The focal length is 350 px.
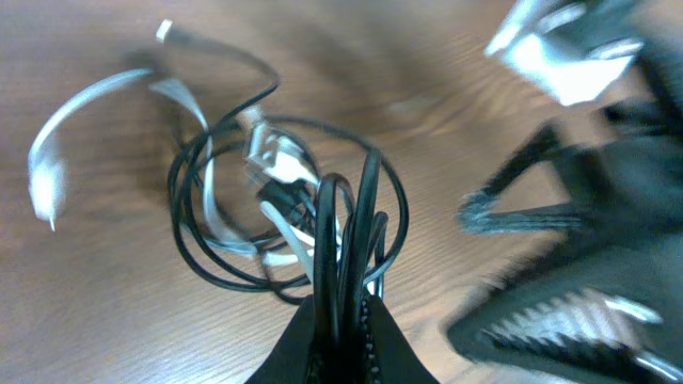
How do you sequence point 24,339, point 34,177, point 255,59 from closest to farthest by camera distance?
point 24,339
point 34,177
point 255,59

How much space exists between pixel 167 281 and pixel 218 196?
7.5cm

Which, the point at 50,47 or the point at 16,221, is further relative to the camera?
the point at 50,47

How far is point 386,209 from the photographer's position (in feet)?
1.183

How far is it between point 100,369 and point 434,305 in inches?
11.16

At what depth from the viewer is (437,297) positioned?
35.9cm

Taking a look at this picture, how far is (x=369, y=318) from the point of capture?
0.256 feet

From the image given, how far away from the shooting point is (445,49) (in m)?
0.485

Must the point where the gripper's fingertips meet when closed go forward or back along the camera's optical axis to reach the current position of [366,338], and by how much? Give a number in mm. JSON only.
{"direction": "back", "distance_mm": 24}

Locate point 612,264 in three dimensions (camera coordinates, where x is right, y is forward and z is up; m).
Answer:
(0.070, 0.089, -0.019)

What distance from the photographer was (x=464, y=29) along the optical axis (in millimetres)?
521

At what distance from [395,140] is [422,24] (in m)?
0.199

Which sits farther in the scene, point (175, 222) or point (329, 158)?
point (329, 158)

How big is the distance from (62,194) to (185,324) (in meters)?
0.124

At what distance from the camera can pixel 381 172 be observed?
0.370 m

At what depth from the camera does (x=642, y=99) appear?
5.37 inches

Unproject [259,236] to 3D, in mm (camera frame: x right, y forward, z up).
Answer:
(-71, 292, -37)

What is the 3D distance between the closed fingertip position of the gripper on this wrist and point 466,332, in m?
0.059

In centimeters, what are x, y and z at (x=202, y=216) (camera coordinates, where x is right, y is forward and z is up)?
(-11.3, 27.6, -1.9)

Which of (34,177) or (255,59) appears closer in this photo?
(34,177)

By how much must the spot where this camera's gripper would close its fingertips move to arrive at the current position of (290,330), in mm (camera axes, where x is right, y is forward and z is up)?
(-10, -23, 5)

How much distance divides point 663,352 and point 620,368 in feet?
0.048

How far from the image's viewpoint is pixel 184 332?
0.248m

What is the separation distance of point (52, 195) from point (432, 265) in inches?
13.03

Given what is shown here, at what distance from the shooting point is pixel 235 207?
29.0cm

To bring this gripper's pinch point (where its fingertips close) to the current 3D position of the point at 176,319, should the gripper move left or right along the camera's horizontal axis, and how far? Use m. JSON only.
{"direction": "left", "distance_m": 0.120}

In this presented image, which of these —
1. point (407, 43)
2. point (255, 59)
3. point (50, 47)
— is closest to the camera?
point (50, 47)
